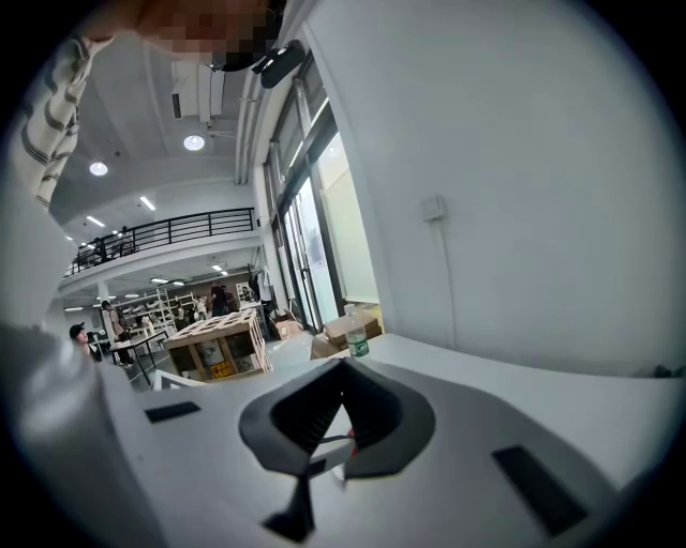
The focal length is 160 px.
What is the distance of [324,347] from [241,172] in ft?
17.596

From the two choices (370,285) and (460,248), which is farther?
(370,285)

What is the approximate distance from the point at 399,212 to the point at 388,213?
0.188 feet

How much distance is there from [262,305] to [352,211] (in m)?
2.454

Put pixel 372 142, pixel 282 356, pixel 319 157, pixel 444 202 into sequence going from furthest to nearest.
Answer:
pixel 282 356
pixel 319 157
pixel 372 142
pixel 444 202

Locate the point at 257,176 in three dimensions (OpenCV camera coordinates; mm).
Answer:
(-2300, -2653, 3586)

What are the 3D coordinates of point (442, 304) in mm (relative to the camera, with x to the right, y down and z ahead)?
(371, 109, 558)

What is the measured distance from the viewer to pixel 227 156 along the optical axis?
12.280 ft

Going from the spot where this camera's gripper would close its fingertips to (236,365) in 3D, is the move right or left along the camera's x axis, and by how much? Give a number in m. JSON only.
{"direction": "left", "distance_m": 0.642}

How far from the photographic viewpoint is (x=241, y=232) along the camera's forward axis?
406.4cm

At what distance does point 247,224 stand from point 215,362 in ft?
14.971

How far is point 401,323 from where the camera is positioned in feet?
2.444

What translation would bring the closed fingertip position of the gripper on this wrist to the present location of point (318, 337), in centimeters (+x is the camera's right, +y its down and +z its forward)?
(-15.4, 33.3, 86.1)

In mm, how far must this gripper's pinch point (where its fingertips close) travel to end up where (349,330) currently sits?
392

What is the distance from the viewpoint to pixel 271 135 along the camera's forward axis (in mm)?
2800

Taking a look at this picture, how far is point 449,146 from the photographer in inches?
15.87

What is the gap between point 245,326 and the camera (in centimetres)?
82.1

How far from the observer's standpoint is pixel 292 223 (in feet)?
8.270

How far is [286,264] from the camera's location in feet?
11.301

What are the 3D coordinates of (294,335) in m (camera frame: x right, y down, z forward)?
(-0.935, 1.108, 2.830)

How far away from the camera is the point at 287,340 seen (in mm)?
2626

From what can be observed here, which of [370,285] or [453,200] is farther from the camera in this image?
[370,285]

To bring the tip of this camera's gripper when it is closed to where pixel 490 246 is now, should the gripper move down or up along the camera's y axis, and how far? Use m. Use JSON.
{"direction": "up", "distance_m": 0.142}

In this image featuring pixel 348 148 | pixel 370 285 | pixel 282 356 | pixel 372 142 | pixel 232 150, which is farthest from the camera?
pixel 232 150

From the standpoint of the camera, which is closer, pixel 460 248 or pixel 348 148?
pixel 460 248

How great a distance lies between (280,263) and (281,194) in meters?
1.753

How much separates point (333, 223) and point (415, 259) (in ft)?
4.005
